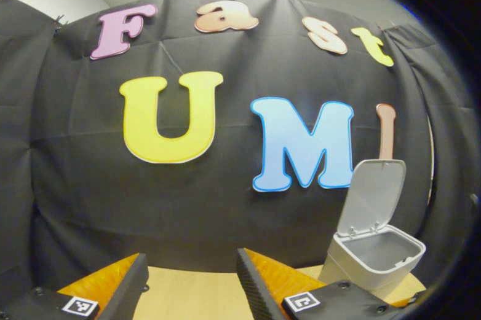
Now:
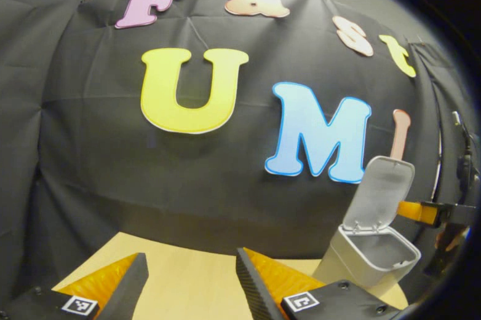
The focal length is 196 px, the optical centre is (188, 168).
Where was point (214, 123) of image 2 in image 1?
[197, 150]
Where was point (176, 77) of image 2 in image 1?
[154, 108]
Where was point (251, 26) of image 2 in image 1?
[223, 43]
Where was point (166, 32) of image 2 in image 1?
[141, 59]
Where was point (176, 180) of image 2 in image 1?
[168, 209]
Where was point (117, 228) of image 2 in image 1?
[119, 259]
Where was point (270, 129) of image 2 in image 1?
[254, 148]
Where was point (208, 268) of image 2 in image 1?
[211, 286]
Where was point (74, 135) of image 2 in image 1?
[65, 172]
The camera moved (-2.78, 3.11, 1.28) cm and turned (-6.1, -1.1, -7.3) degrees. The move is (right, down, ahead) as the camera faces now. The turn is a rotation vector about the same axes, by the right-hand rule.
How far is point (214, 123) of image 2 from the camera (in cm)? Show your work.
In image 1: (197, 150)
Lens distortion: too large to triangulate
Depth ≈ 59.3 cm
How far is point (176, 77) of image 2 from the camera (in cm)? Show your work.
In image 1: (154, 108)
Lens distortion: too large to triangulate
Depth ≈ 59.5 cm
